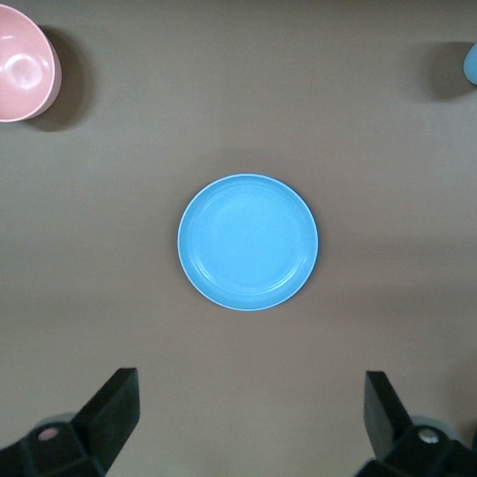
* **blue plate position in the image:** (247, 241)
